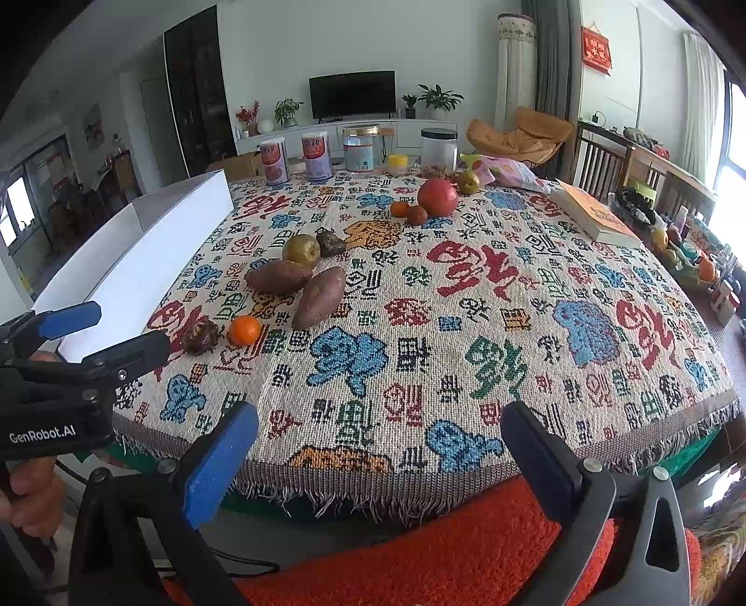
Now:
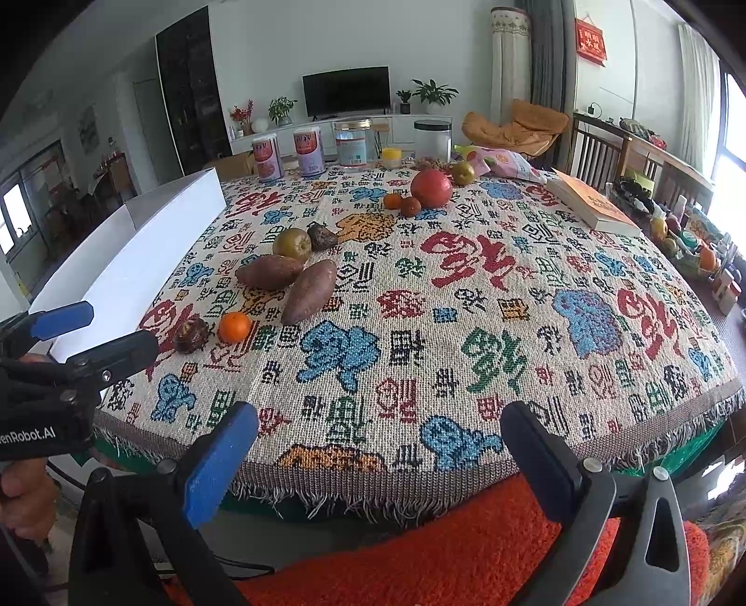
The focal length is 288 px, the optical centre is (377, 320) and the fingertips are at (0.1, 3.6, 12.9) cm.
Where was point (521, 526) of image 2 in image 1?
[520, 525]
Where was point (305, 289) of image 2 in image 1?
[315, 296]
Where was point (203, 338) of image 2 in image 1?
[212, 340]
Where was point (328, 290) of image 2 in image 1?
[336, 297]
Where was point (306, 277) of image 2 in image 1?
[316, 284]
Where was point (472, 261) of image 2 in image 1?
[476, 271]
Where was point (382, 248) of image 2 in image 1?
[389, 256]
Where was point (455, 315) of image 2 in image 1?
[459, 324]
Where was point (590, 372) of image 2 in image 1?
[588, 381]
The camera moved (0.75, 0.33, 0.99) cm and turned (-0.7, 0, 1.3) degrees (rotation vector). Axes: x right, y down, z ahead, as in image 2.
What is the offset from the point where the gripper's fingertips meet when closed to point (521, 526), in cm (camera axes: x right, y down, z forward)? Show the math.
Same point in image 1: (520, 525)
Lens distortion: too large to triangulate
Estimated depth ≈ 11.5 cm
Right of the camera ≈ 8.1 cm
Down from the camera ≈ 11.5 cm
Offset = (right, down, depth) − fingertips = (8.1, 11.5, 11.5) − (0.1, 3.6, 12.9) = (8.0, 7.9, -1.4) cm
Is that point where the fingertips would close? no
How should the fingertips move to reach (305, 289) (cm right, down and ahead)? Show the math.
Same point in image 1: (315, 296)
Lens distortion: small
With the camera's turn undone = (315, 296) rotated by (0.7, 0, -1.3) degrees = (314, 294)
Shift in x = 314 − 305 = 9 px, too small to triangulate
Estimated depth ≈ 26.4 cm
Right of the camera = (x − centre x) × depth ÷ focal length = (305 − 377) × 26.4 ÷ 288 = -6.6 cm
Down from the camera = (y − centre y) × depth ÷ focal length = (289 − 320) × 26.4 ÷ 288 = -2.8 cm
Offset = (right, down, depth) − fingertips = (-6.6, -2.8, 26.4) − (0.1, 3.6, 12.9) = (-6.7, -6.4, 13.5) cm
Is that point where the fingertips would close? no
